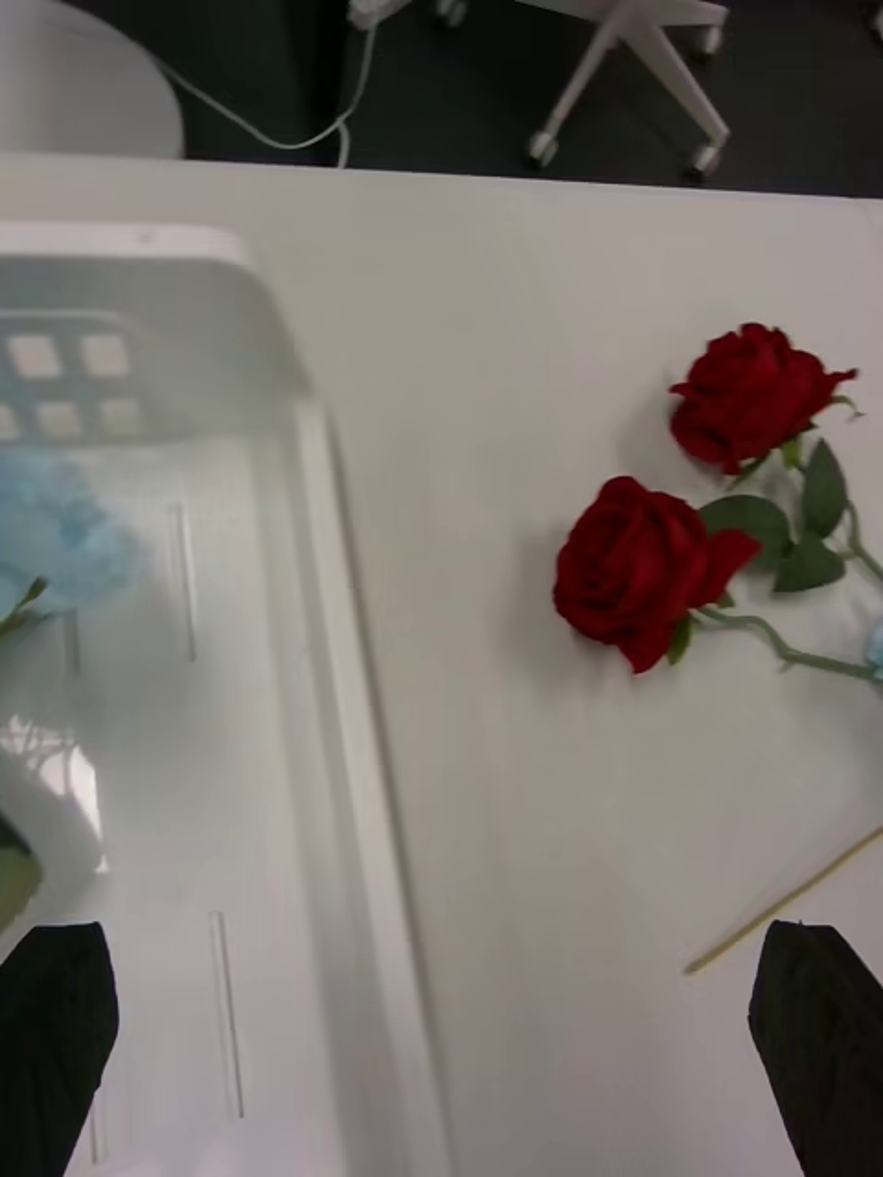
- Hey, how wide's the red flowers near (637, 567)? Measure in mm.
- 69 mm
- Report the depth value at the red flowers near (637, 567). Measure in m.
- 0.320 m
